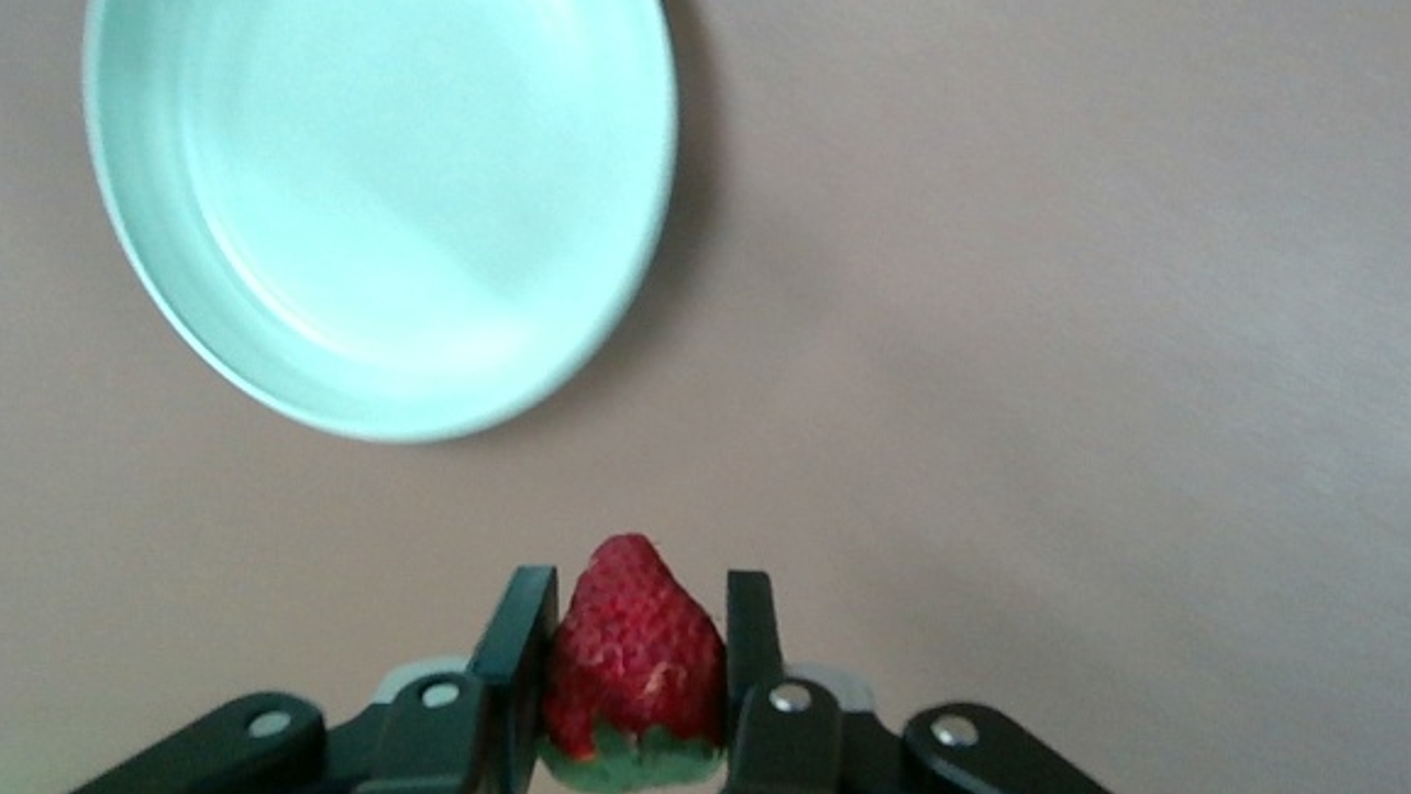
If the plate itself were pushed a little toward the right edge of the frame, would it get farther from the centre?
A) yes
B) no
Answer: B)
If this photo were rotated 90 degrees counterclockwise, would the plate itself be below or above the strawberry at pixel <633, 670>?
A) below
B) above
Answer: A)
